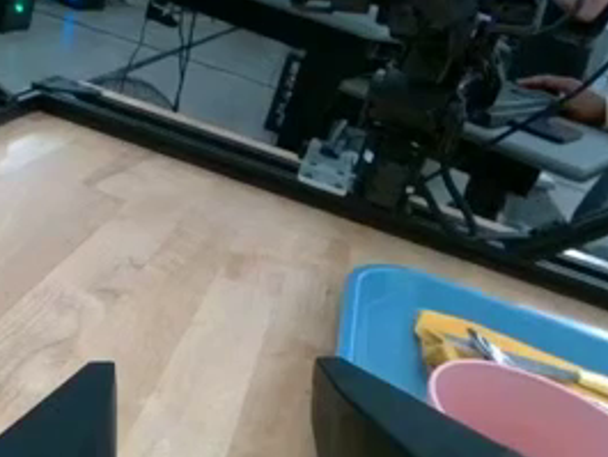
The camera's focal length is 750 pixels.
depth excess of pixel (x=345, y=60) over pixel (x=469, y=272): 20.2 inches
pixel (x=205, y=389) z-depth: 15.9 inches
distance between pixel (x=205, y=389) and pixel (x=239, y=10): 40.5 inches
